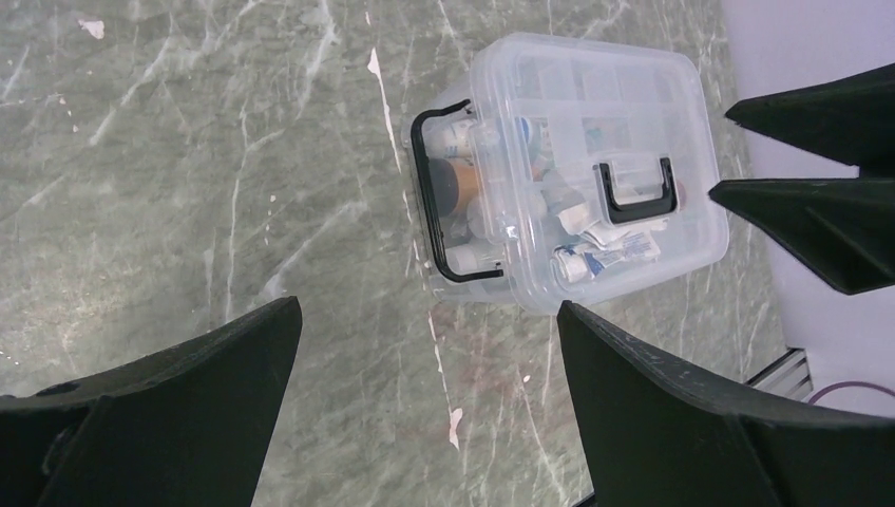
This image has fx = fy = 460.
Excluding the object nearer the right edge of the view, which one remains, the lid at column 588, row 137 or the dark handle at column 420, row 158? the dark handle
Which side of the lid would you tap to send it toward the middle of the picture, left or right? right
